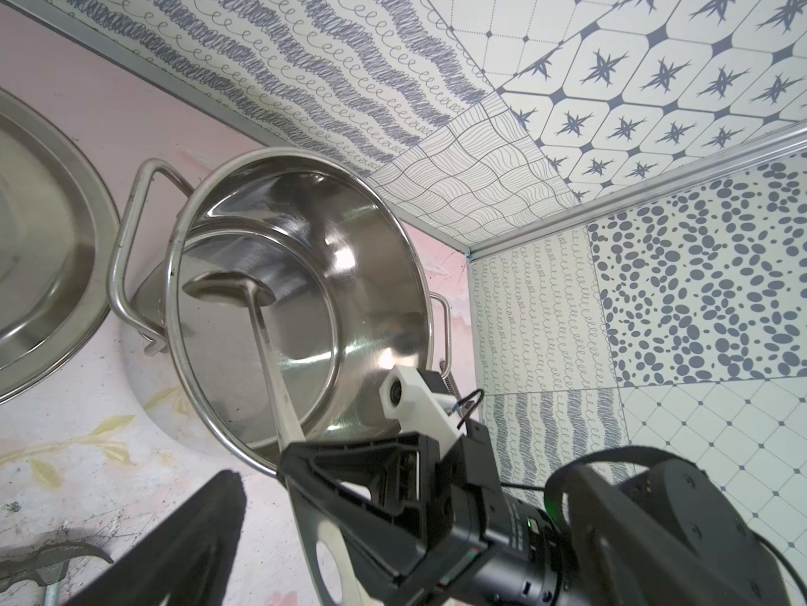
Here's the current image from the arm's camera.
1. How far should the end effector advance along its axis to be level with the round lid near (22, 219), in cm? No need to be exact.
Looks like 20 cm.
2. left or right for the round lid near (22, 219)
Going by the photo, left.
